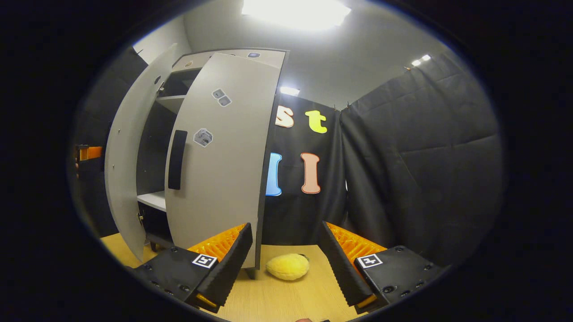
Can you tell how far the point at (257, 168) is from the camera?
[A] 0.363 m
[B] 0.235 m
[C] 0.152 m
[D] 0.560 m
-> A
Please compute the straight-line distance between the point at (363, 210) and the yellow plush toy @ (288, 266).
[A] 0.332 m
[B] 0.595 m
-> B
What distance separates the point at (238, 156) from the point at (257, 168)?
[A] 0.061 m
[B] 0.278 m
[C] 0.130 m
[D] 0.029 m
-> A
